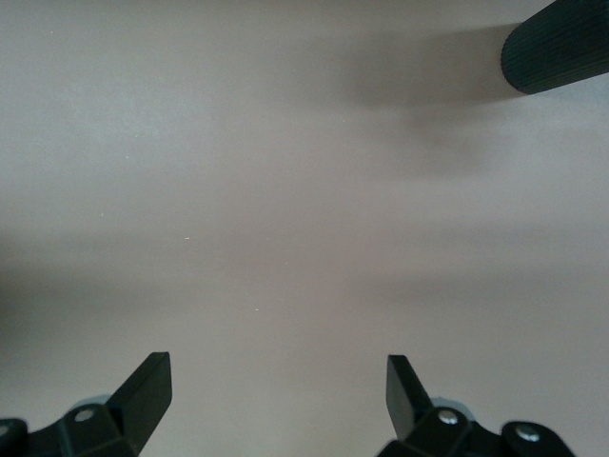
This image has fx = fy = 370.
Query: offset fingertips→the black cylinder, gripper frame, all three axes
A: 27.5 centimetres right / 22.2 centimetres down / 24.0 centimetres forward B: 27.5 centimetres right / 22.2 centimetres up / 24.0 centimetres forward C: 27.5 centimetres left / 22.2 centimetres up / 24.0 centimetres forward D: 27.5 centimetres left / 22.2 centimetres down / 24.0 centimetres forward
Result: B
